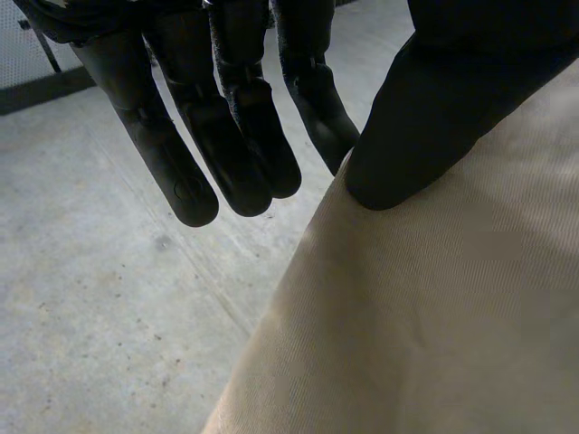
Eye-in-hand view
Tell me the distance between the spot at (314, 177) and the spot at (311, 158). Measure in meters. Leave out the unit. 0.075
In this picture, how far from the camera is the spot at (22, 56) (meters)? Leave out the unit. 1.014
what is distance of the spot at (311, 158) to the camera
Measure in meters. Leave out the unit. 1.008
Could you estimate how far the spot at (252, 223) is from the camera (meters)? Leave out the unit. 0.854
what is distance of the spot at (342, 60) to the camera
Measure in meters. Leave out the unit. 1.348
